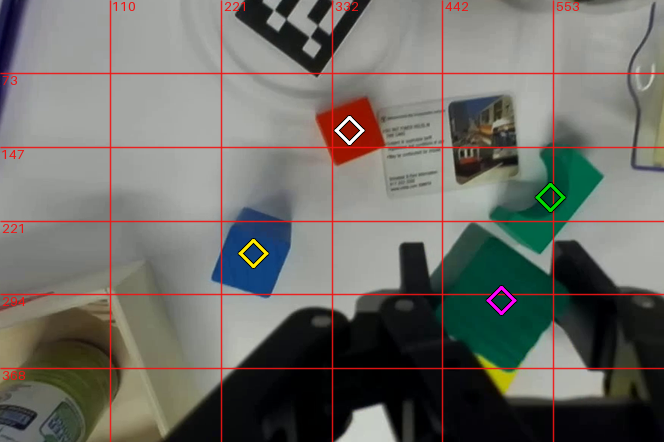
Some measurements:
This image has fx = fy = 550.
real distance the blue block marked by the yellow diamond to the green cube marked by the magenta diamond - 148mm
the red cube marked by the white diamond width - 31mm
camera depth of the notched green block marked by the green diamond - 344mm
